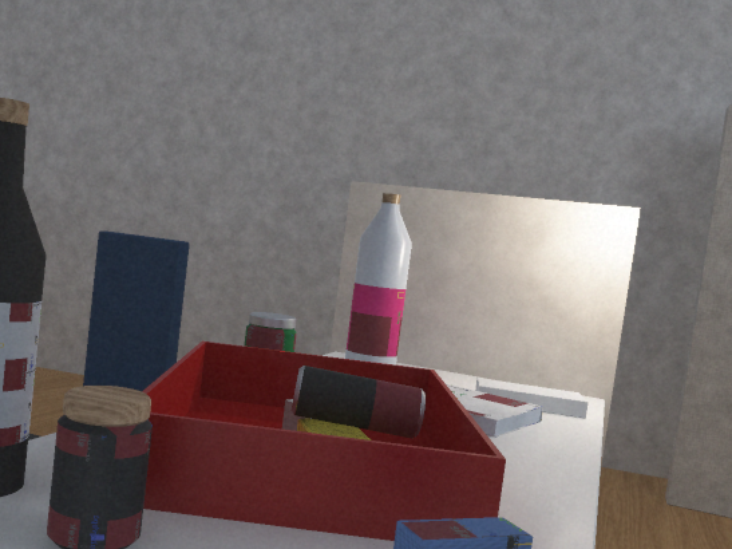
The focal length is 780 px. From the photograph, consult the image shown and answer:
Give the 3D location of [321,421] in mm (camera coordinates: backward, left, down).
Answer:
(-812, 47, 154)

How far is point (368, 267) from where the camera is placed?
4.242 ft

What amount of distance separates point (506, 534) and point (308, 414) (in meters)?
0.37

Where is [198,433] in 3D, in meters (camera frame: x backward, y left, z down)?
(-0.591, 0.129, 0.123)

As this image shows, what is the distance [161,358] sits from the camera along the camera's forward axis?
2039 millimetres

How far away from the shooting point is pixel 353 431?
78.6cm

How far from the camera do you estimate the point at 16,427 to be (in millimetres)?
578

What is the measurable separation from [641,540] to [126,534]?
236.1 cm

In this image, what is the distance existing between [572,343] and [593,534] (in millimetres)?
770

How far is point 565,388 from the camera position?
143.2 centimetres

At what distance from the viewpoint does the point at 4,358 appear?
561mm

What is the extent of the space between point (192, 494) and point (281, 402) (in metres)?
0.40

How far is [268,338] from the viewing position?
1.04 m

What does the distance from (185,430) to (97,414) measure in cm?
11.0

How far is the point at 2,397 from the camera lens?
56.3cm

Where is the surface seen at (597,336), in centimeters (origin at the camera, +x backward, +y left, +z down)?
(-141.5, -41.0, 11.1)

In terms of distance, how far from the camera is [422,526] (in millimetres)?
449
